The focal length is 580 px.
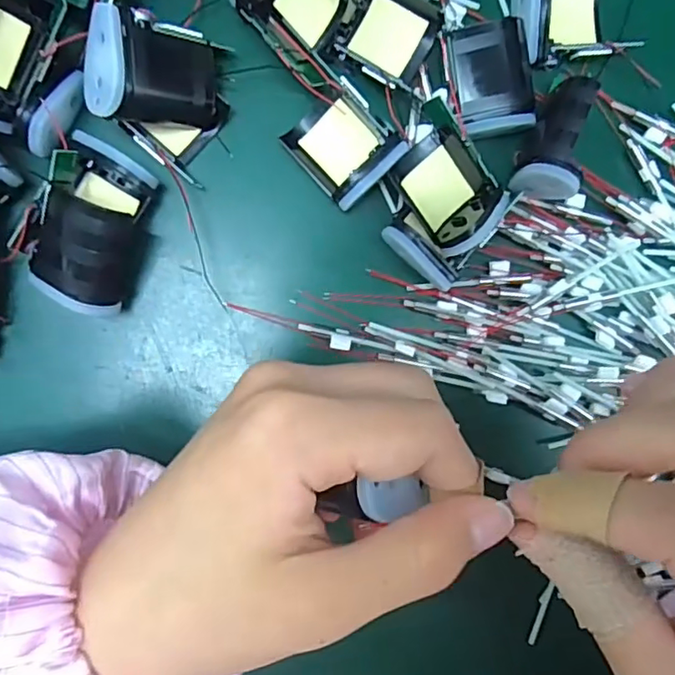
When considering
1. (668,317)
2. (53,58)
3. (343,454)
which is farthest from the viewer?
(668,317)

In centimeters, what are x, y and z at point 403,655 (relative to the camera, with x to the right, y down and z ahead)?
(3.1, 15.1, 27.4)

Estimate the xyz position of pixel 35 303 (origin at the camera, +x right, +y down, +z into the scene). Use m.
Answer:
(-0.121, -0.014, 0.236)

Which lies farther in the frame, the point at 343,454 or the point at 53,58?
the point at 53,58

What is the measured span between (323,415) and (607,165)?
8.07 inches

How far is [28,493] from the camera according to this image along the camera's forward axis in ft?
0.50

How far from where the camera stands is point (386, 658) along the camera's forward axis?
0.27 metres

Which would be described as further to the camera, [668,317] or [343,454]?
[668,317]

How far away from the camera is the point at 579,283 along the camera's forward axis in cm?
24.5

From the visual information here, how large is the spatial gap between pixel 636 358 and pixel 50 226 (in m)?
0.25

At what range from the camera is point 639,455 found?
140mm

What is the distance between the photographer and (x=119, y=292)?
0.736 feet

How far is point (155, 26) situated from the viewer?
0.21m

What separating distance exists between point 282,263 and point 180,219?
4.7 centimetres

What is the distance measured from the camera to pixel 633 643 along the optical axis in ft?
0.47

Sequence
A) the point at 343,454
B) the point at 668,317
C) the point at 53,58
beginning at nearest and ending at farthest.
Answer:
the point at 343,454
the point at 53,58
the point at 668,317

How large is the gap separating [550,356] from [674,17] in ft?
0.54

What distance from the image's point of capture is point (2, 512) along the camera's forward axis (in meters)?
0.14

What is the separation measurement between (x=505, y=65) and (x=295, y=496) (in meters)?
0.19

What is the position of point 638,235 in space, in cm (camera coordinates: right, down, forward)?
(13.4, -4.5, 24.9)

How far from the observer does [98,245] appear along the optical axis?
0.21 metres

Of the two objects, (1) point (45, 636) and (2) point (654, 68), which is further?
(2) point (654, 68)

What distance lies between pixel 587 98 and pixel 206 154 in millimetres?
153
